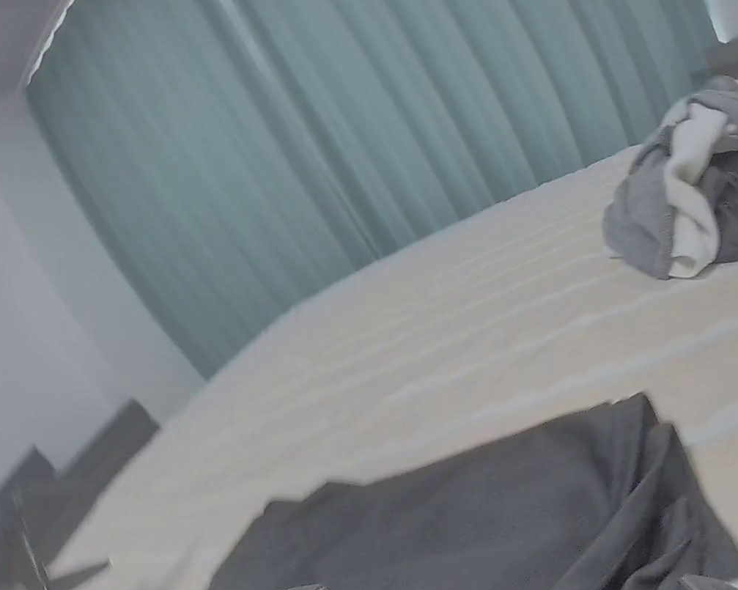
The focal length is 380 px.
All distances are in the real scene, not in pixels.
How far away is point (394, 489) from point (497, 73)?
1603 mm

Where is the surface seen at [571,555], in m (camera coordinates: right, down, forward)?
(0.072, 0.096, 0.105)

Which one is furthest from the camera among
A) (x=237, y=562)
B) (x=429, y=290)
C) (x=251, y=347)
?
(x=251, y=347)

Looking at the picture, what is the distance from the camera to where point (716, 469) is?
105mm

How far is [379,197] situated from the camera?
1755 mm

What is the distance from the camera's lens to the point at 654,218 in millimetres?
273

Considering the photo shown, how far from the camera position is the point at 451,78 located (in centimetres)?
146.0

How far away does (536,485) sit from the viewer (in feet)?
0.477

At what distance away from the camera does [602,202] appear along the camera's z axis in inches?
23.18

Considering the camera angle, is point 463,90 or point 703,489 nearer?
point 703,489

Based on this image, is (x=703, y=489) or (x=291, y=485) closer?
(x=703, y=489)

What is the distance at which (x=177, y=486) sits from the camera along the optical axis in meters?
0.557

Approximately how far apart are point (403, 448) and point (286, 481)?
0.457 ft

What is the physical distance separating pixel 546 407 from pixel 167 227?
7.970 feet

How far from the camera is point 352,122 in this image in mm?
1670

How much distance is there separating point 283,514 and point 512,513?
0.640 feet

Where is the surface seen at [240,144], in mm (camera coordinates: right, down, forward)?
(-633, -725, 1881)

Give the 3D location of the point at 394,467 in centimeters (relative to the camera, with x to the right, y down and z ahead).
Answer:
(1.4, 12.2, 25.8)

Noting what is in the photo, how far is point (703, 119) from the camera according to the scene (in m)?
0.241

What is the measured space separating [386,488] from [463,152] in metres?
1.552

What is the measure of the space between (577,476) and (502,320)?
0.245m

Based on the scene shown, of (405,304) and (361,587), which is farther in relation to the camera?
(405,304)

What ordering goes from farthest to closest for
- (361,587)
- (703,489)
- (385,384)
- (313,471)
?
(385,384) → (313,471) → (361,587) → (703,489)
